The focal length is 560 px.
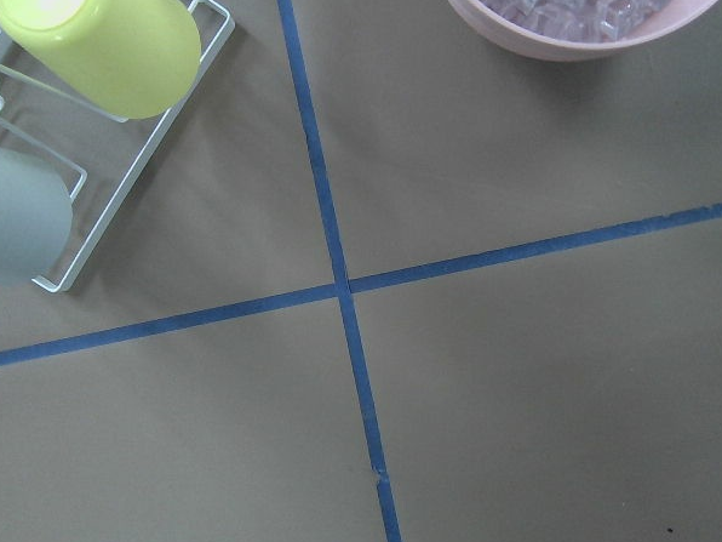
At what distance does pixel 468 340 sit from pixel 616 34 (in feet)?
0.72

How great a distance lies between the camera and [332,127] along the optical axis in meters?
0.40

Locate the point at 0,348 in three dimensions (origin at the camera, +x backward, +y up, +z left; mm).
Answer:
(-403, -55, 256)

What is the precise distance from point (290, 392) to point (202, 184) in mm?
159

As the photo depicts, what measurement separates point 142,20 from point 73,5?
3.3 cm

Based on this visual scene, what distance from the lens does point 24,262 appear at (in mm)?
302

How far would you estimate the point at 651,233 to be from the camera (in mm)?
395

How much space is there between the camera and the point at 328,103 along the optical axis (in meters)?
0.40

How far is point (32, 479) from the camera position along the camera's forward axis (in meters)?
0.40

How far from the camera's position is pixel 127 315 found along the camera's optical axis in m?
0.40

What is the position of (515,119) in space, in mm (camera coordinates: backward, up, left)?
(-395, 107, -109)

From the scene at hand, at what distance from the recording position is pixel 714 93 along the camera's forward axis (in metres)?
0.39

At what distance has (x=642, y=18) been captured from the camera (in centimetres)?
34.9

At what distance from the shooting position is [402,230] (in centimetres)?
39.8

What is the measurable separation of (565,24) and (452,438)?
28.5 centimetres

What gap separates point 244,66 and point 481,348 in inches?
10.24

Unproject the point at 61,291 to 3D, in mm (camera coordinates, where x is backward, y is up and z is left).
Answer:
(-402, -15, 212)

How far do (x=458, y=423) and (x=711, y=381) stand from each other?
0.18 m
